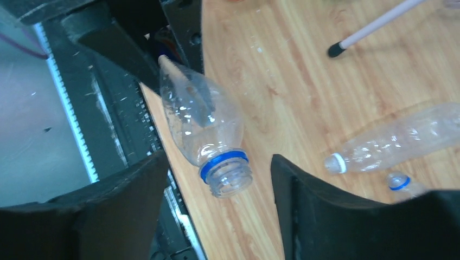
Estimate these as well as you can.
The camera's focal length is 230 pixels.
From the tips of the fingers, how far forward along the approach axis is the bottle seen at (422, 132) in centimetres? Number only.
12.4
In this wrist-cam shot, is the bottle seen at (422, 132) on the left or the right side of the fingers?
right
